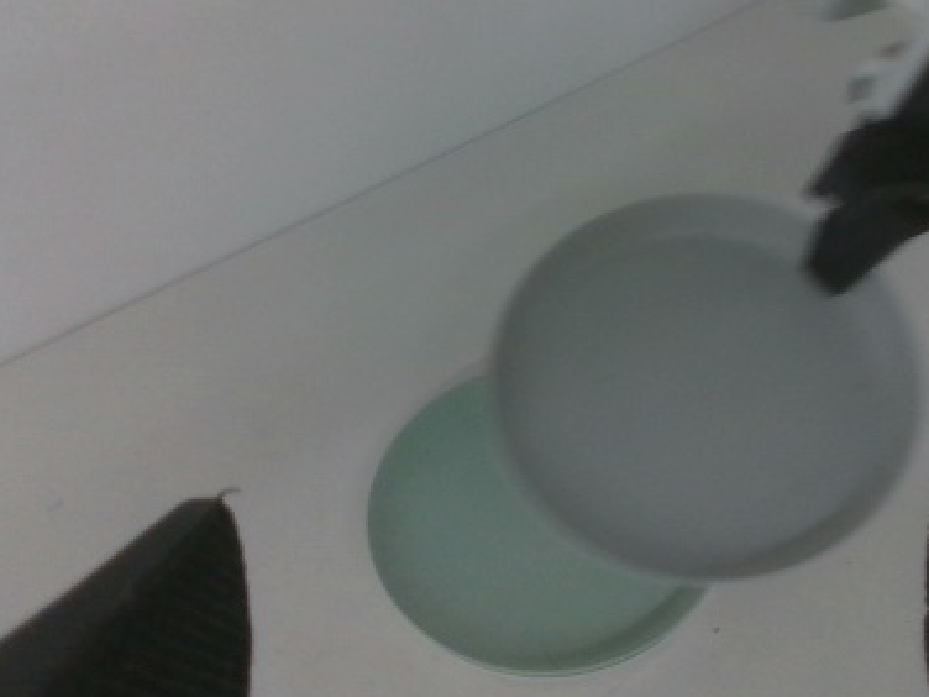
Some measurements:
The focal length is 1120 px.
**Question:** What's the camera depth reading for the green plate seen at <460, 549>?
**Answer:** 57.1 cm.

